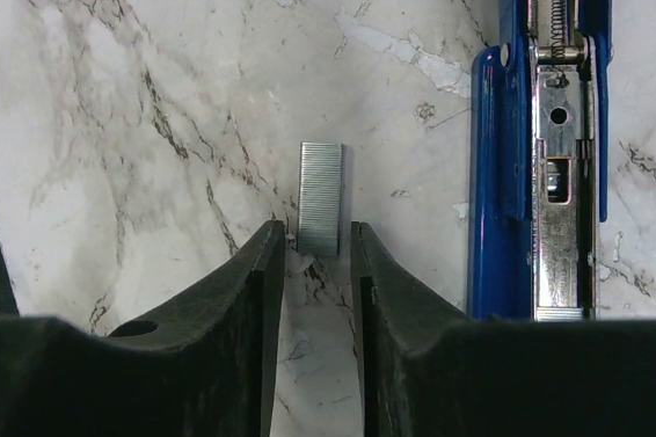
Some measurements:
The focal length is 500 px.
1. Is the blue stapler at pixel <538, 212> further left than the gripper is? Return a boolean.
false
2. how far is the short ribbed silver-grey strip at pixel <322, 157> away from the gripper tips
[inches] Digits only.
0.9
